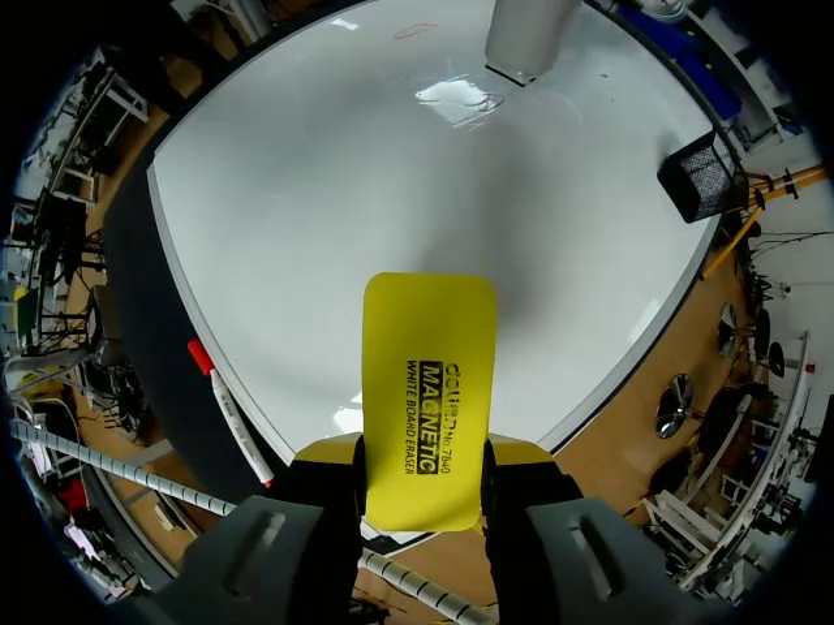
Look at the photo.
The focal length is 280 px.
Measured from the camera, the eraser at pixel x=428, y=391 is 9 cm away.
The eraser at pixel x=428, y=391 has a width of 4 cm.
